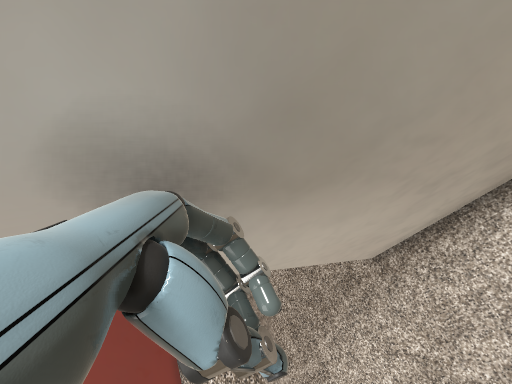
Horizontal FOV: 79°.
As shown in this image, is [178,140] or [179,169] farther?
[179,169]

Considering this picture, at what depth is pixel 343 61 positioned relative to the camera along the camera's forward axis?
17.1 cm

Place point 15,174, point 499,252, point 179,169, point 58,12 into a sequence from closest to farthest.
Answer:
point 58,12
point 15,174
point 179,169
point 499,252

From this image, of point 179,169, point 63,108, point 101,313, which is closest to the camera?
point 101,313

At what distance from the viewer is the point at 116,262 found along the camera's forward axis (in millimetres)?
84

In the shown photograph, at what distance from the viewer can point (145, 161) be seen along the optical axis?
182 mm

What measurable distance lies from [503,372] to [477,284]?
14.7 cm

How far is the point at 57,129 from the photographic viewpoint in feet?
0.472

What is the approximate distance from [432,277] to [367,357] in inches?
9.61

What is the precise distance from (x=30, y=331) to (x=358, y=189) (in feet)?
1.054

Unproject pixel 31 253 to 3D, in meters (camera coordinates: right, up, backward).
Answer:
(-0.047, -0.013, -0.065)

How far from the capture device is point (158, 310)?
10.0 centimetres

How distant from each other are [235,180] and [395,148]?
0.511 feet

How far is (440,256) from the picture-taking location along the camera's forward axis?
620mm

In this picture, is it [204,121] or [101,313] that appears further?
[204,121]

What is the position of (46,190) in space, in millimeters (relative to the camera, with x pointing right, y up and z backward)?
(-118, 1, -174)

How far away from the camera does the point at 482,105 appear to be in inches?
10.80

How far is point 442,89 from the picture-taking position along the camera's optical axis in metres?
0.230

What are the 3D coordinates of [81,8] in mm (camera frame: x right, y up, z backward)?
(-61, 64, -107)

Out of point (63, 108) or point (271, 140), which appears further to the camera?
point (271, 140)

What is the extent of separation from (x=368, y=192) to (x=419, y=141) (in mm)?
84

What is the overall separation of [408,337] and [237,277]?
0.600m

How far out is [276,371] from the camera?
0.160 metres
